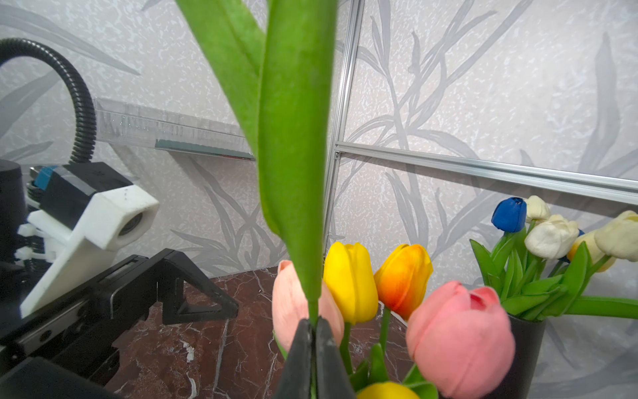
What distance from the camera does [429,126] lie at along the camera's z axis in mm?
555

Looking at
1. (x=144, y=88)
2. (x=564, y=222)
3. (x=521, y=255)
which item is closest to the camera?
(x=564, y=222)

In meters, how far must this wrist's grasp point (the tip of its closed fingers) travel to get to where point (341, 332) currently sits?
0.018

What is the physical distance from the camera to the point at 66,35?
0.440m

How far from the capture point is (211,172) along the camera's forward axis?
0.642 metres

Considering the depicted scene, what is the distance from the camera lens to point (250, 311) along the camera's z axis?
536 millimetres

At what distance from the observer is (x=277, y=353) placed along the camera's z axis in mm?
440

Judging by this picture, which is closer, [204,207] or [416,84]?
[416,84]

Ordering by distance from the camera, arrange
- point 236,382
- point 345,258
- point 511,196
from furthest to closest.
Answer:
point 511,196 > point 236,382 > point 345,258

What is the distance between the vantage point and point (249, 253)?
771mm

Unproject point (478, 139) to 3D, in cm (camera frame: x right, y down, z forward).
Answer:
(35.1, -12.2, 47.0)

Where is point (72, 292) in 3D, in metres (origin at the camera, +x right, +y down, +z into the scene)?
(-0.160, 0.057, 0.150)

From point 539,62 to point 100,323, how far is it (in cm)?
67.5

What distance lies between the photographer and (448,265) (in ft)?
1.710

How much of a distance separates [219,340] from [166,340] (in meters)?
0.096

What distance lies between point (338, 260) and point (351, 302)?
0.022m

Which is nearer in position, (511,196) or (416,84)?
(511,196)

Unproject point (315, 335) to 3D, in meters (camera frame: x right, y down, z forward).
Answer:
(0.002, 0.046, 0.083)

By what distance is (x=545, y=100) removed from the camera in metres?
0.386

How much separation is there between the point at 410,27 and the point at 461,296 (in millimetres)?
707

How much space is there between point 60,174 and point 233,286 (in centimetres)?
54.6

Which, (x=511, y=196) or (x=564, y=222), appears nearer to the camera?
(x=564, y=222)

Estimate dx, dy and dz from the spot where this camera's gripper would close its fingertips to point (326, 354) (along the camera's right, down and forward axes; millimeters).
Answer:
(6, -5, -23)

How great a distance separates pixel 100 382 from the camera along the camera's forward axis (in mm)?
162

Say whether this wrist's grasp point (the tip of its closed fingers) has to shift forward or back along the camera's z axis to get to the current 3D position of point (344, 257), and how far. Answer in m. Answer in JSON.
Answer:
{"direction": "forward", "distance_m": 0.037}

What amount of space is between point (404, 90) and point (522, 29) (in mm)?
239

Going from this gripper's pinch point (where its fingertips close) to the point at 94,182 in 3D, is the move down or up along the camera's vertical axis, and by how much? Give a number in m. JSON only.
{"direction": "up", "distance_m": 0.061}
